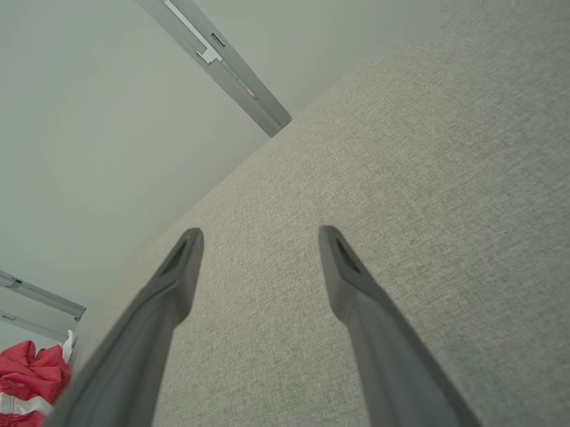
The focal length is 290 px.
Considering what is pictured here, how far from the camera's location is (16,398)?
1.085 ft

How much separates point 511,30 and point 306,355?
0.29 m

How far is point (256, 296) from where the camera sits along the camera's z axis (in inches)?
9.63

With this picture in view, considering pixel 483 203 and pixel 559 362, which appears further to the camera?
pixel 483 203

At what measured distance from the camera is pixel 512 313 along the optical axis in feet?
0.47

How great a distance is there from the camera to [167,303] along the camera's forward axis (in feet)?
0.24

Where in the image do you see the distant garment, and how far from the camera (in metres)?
(13, 385), 0.344 metres

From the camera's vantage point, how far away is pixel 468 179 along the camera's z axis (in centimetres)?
18.9

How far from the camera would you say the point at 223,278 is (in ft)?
0.94

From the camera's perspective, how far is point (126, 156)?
722mm

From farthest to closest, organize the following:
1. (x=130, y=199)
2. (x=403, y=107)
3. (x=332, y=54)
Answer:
(x=130, y=199) > (x=332, y=54) > (x=403, y=107)

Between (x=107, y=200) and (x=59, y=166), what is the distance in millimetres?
147

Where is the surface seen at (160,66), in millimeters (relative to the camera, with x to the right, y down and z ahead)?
(-273, -327, 614)

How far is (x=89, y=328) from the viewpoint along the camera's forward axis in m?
0.48

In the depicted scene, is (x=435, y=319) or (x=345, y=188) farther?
(x=345, y=188)

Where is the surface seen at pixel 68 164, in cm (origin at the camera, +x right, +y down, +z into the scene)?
(-57.0, -13.0, 70.7)

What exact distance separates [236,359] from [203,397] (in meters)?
0.04

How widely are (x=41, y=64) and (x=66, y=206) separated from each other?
0.39 metres
